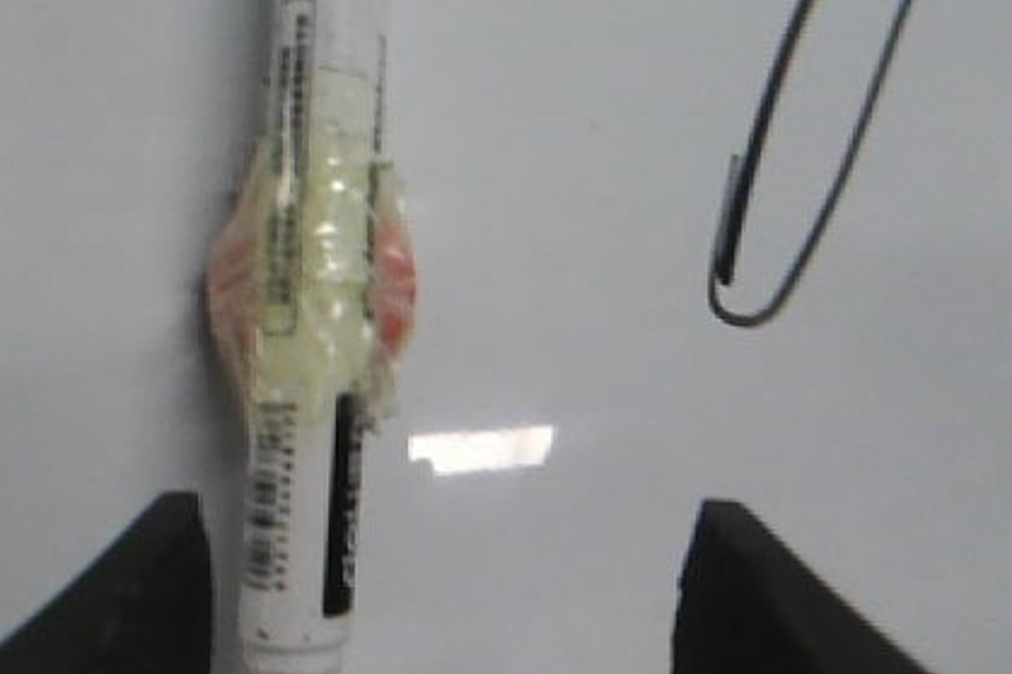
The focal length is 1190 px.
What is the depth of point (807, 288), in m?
0.212
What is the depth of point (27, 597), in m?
0.177
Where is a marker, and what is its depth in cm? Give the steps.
Location: (317, 170)
Endpoints: (248, 320), (376, 324)
Apparent size = sqrt((376 - 248)^2 + (324 - 320)^2) = 128 px
Real size: about 1.7 cm
Distance from the camera = focal length * real size / apparent size = 1190 * 1.7 / 128 = 15.8 cm
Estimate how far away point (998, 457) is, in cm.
22.2
